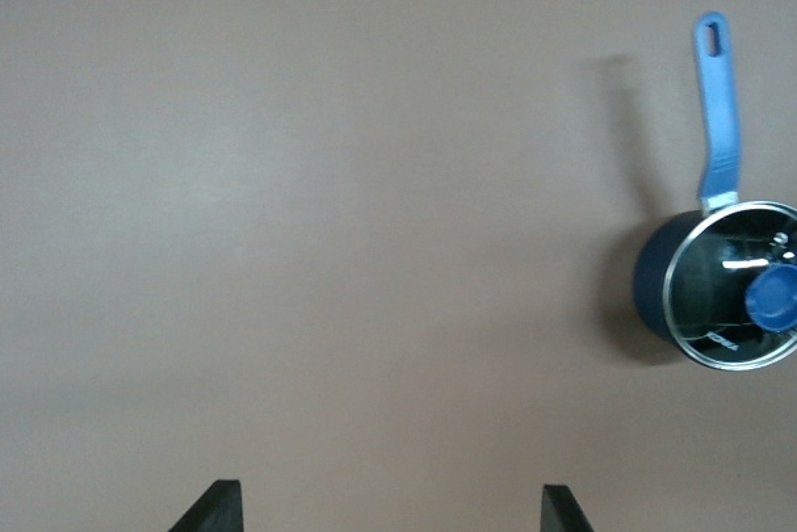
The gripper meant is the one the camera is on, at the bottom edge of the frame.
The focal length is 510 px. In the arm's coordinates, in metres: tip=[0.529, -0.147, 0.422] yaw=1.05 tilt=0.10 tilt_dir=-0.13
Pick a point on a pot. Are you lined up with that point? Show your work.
Pot: at (658, 283)
Going straight down, the gripper lands at: (400, 307)
Offset right in the picture ≈ 0.263 m
Offset up in the picture ≈ 0.030 m
Picture right, in the arm's axes = (cos(yaw), sin(yaw)) = (cos(1.05), sin(1.05)) = (0.498, 0.867)
Picture up, in the arm's axes = (-sin(yaw), cos(yaw)) = (-0.867, 0.498)
Move = offset right · picture right + offset up · picture up = 0.263 · (0.498, 0.867) + 0.030 · (-0.867, 0.498) = (0.105, 0.243) m
Goal = tip + move = (0.529, -0.147) + (0.105, 0.243) = (0.634, 0.096) m
Distance to move = √(0.105² + 0.243²) = 0.265 m
Lined up (within 0.02 m)? 0.265 ≥ 0.02, so no
